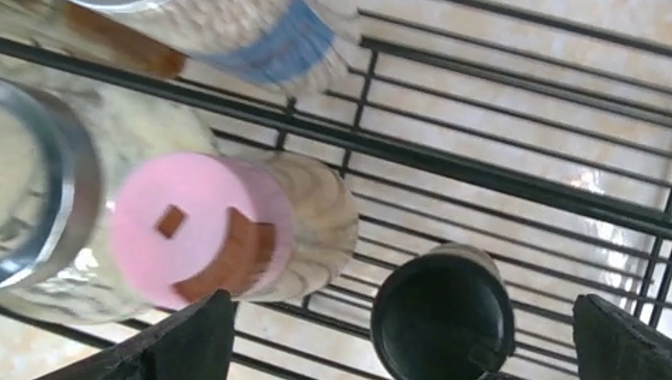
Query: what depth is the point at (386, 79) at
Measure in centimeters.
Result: 41.8 centimeters.
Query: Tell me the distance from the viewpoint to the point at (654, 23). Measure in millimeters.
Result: 378 millimeters.
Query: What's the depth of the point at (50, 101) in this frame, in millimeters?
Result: 207 millimeters.
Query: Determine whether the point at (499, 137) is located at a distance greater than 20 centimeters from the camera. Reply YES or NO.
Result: YES.
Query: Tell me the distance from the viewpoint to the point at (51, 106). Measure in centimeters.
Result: 20.4 centimeters.
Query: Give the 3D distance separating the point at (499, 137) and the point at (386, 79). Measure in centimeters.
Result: 8.6 centimeters.
